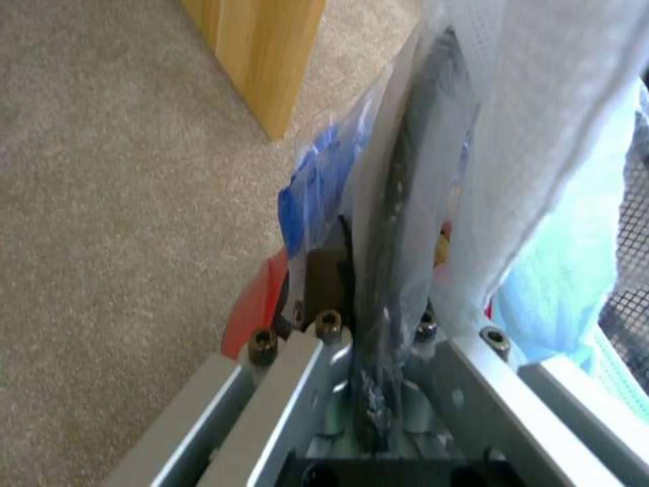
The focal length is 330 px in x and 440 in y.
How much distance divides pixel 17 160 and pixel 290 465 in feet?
1.555

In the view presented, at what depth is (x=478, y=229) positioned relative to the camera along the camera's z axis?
0.291 ft

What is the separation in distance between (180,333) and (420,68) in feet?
1.186

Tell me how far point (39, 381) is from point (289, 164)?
1.199 ft

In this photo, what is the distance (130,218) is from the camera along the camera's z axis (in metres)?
0.402

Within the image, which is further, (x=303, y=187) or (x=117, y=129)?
(x=117, y=129)

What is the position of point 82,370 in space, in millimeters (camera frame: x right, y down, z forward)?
(-239, 96, 325)

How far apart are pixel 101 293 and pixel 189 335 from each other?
0.099 m

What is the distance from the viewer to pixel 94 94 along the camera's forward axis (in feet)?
1.469

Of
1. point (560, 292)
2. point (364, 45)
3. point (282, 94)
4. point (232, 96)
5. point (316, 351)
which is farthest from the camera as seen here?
point (364, 45)

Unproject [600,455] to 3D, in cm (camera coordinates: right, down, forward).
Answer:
(5.4, 3.1, 6.4)

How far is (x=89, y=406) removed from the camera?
12.47 inches

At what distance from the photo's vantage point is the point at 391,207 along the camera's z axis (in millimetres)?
87

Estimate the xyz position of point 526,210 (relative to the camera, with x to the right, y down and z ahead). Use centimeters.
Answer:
(4.8, -0.5, 7.8)

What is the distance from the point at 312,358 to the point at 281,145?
0.493 meters

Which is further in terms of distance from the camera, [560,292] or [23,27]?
[23,27]

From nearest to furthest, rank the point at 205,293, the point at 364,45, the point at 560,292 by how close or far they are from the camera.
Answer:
the point at 560,292, the point at 205,293, the point at 364,45

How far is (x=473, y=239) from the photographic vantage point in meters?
0.092

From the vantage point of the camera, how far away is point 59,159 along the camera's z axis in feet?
1.297

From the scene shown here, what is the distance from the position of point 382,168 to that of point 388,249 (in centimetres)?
1.6

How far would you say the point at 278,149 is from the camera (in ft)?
1.779

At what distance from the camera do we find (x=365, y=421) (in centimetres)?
9.0

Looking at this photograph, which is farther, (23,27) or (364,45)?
(364,45)
